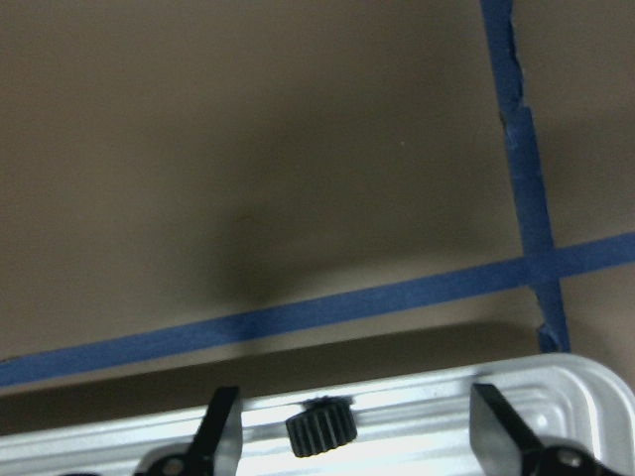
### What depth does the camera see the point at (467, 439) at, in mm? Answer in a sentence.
The camera is separated from the point at (467, 439) by 161 mm.

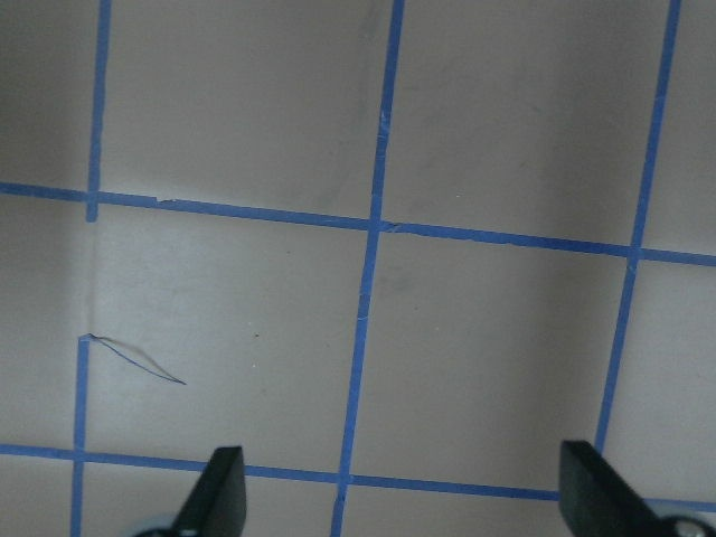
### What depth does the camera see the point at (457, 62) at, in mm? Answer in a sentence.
The camera is separated from the point at (457, 62) by 446 mm.

